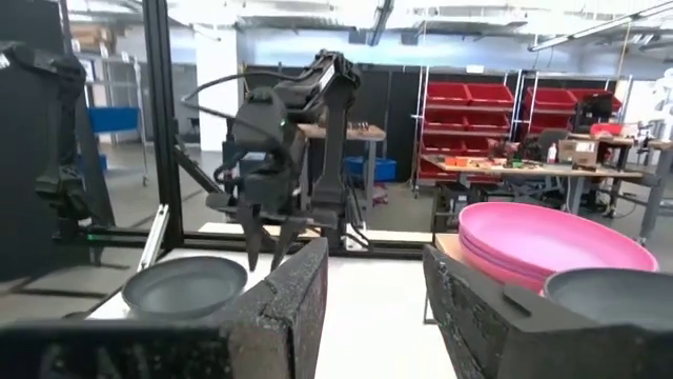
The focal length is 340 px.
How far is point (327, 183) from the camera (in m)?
0.709
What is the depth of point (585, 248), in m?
0.414
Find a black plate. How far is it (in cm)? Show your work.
Location: (184, 286)
Edges: (124, 287), (244, 287)
Size in pixels = 244 - 124 = 120 px
Real size ≈ 19.0 cm
Depth = focal length * real size / size in pixels = 340 * 19.0 / 120 = 53.8 cm
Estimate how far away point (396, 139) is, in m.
4.380
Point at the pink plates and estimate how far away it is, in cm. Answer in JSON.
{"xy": [551, 242], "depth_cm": 44.1}
